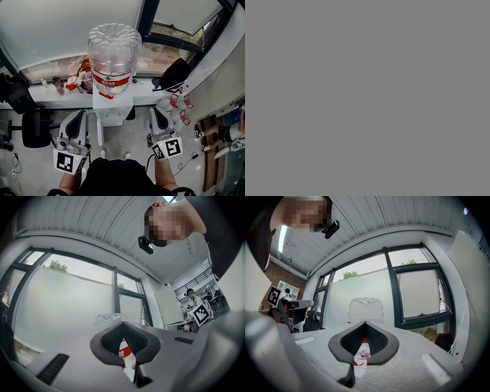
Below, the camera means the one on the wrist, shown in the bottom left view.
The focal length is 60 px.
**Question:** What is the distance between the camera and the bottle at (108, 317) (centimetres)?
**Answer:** 31.0

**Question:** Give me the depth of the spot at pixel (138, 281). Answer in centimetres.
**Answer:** 184.3

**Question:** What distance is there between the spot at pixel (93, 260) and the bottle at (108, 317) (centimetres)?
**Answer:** 135.3

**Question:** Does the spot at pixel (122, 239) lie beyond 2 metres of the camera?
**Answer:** No.

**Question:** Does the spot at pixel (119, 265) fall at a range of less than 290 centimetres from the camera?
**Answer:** Yes.

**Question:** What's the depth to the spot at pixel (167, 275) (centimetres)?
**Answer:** 207.3

